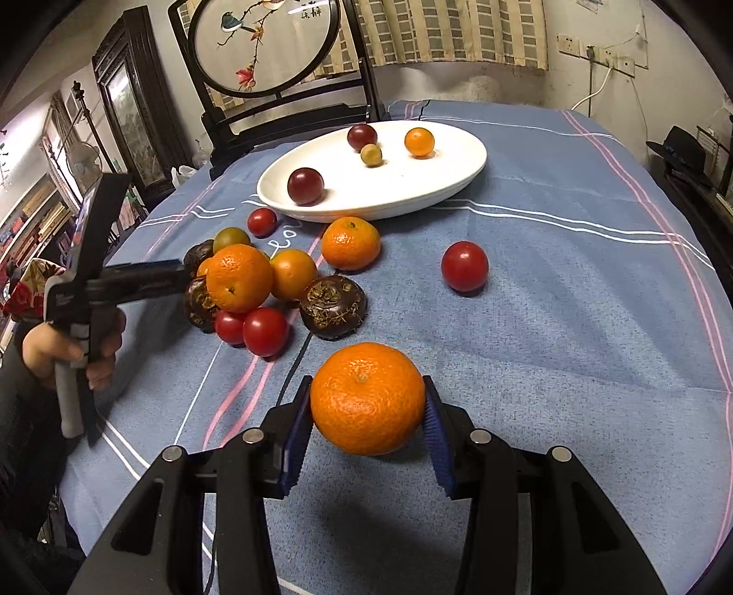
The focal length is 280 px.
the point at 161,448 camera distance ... 14.1 cm
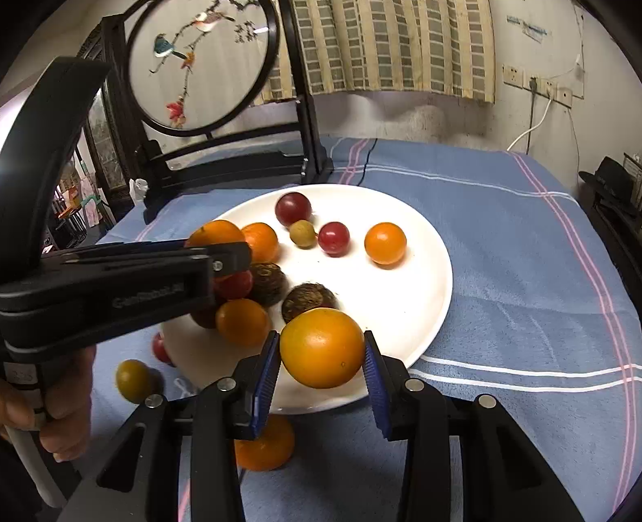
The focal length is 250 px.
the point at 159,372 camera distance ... 17.2 cm
